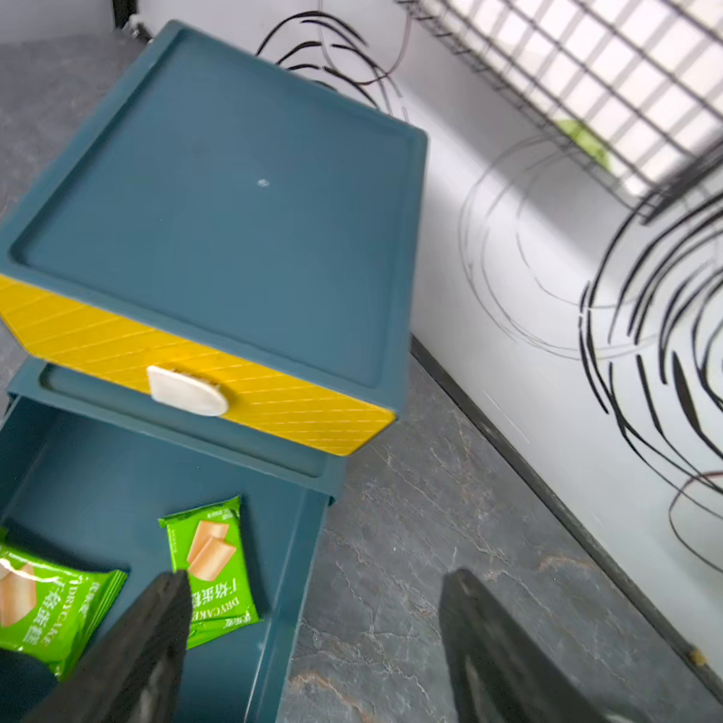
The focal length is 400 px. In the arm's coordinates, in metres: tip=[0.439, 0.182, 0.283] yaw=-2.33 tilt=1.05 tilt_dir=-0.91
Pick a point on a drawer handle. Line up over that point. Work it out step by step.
Drawer handle: at (184, 393)
Spot straight below the gripper: (239, 617)
Error right in the image ≈ -0.047 m
Error up in the image ≈ 0.080 m
Image right, in the arm's axes = (cos(yaw), sin(yaw)) = (cos(-2.33), sin(-2.33)) = (-0.688, -0.725)
Image up, in the arm's axes = (-sin(yaw), cos(yaw)) = (0.725, -0.688)
Move = error right × image right + error up × image up = -0.047 × (-0.688, -0.725) + 0.080 × (0.725, -0.688) = (0.090, -0.021) m
Goal = tip + move = (0.439, 0.182) + (0.090, -0.021) = (0.529, 0.161) m
Distance to move = √(0.090² + (-0.021)²) = 0.092 m
Lined up already (within 0.02 m)? 0.092 ≥ 0.02, so no
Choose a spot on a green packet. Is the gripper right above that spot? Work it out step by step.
Green packet: at (28, 606)
Spot straight below the gripper: (239, 617)
Error right in the image ≈ -0.122 m
Error up in the image ≈ 0.003 m
Image right, in the arm's axes = (cos(yaw), sin(yaw)) = (cos(-2.33), sin(-2.33)) = (-0.688, -0.725)
Image up, in the arm's axes = (-sin(yaw), cos(yaw)) = (0.725, -0.688)
Move = error right × image right + error up × image up = -0.122 × (-0.688, -0.725) + 0.003 × (0.725, -0.688) = (0.086, 0.086) m
Goal = tip + move = (0.439, 0.182) + (0.086, 0.086) = (0.525, 0.268) m
Distance to move = √(0.086² + 0.086²) = 0.122 m
Lined up (within 0.02 m)? 0.122 ≥ 0.02, so no
